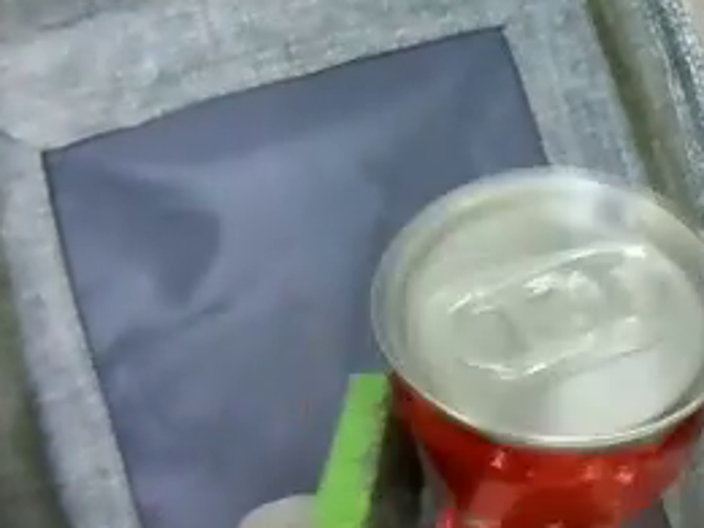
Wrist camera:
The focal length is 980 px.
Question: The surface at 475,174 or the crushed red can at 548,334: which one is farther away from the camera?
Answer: The surface at 475,174 is the more distant one.

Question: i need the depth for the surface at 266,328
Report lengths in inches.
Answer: 12.1 in from the camera.

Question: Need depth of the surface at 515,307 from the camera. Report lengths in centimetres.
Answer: Its depth is about 13.5 cm.

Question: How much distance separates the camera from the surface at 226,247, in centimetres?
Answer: That's 31.1 cm.

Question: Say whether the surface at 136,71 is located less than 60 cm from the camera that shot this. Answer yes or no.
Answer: Yes.

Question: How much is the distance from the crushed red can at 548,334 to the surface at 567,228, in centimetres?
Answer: ~1.6 cm

